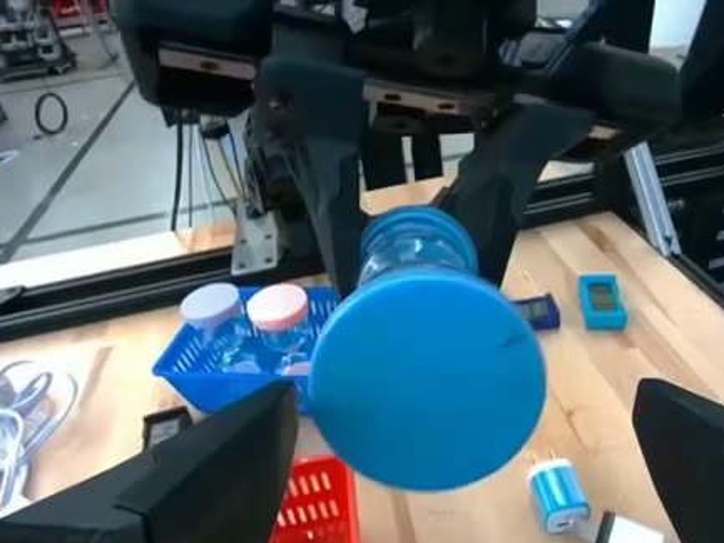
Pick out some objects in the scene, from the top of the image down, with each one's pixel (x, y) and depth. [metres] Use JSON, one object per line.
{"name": "dark blue digital device", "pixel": [602, 306], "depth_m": 0.494}
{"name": "dark blue digital device", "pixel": [542, 313], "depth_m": 0.492}
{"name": "blue plastic basket", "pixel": [186, 363], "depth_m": 0.439}

